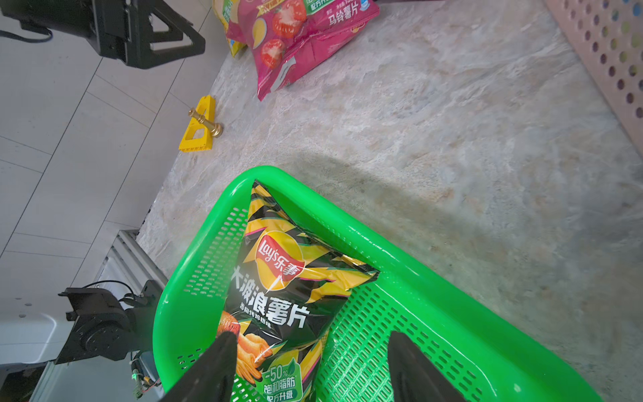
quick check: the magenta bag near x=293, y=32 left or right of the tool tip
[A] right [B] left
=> [B] left
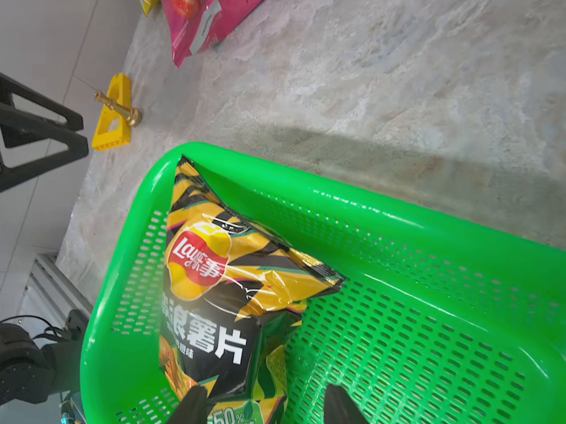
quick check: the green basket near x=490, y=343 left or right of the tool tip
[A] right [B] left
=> [A] right
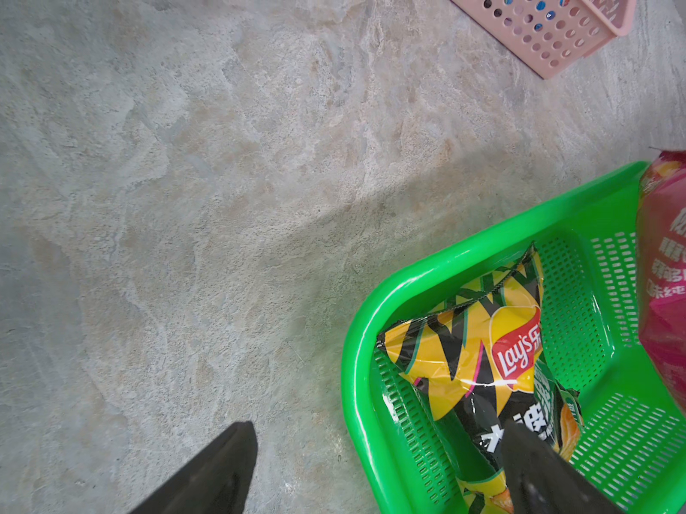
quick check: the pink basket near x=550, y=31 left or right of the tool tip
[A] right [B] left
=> [A] right
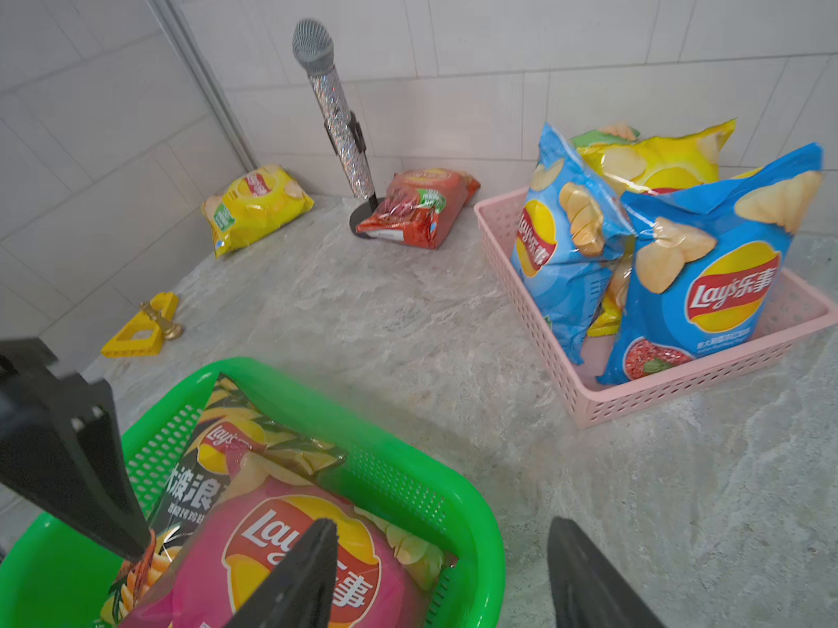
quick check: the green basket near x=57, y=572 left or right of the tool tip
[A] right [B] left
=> [B] left
